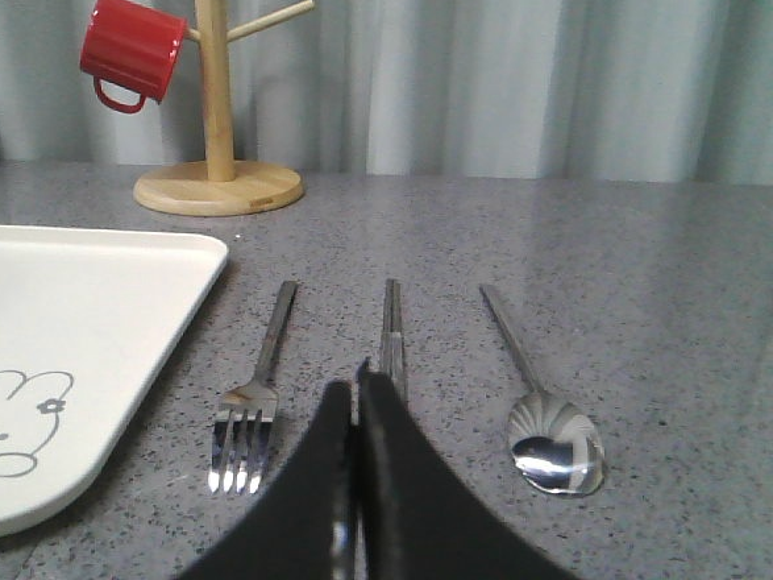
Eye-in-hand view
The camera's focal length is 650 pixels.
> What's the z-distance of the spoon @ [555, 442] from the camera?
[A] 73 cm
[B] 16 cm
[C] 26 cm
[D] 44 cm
[C]
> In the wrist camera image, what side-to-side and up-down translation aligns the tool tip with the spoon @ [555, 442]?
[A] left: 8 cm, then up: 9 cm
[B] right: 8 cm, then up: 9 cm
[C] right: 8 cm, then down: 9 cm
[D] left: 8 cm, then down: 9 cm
[C]
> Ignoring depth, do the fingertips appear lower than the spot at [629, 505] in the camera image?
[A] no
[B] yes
[A]
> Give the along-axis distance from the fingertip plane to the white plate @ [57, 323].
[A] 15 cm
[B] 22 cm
[B]
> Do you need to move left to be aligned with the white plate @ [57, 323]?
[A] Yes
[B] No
[A]
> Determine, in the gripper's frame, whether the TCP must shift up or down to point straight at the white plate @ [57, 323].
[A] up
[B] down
[B]
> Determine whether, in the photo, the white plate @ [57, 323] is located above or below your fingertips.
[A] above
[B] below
[A]
